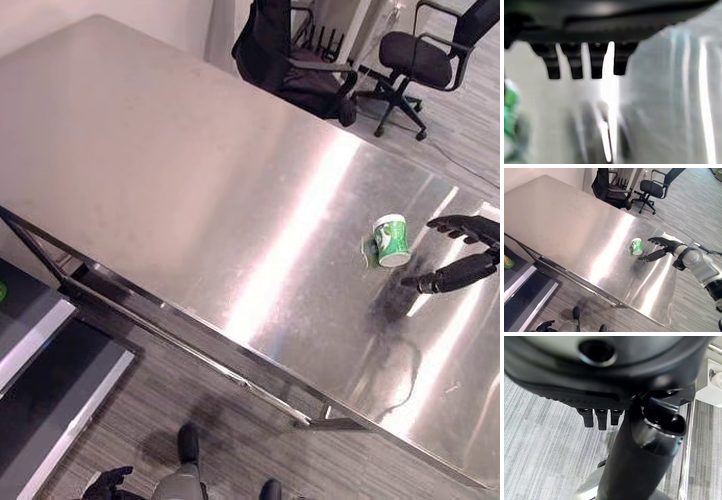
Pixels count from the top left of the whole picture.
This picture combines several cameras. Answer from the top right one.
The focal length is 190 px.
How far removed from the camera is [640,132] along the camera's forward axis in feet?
0.633

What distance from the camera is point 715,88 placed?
235 mm

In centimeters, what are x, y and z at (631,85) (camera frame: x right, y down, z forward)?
(2.4, 0.4, 25.4)

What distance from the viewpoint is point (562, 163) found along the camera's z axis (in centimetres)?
15.2

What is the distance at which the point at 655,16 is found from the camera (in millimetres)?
63

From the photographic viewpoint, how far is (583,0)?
0.056 metres

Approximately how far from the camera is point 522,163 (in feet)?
0.501

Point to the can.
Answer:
(508,110)

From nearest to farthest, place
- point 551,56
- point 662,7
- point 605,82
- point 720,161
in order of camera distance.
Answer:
point 662,7 < point 551,56 < point 720,161 < point 605,82

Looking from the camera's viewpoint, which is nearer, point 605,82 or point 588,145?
point 588,145

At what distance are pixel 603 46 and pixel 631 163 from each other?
0.110 metres

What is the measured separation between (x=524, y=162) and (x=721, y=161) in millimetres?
167

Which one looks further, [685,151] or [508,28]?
[685,151]

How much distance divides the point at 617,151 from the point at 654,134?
0.156 ft

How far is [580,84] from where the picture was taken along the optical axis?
0.815ft

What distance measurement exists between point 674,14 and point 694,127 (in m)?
0.159

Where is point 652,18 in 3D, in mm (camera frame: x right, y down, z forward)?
(13, -21, 64)

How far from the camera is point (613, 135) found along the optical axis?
0.576 feet
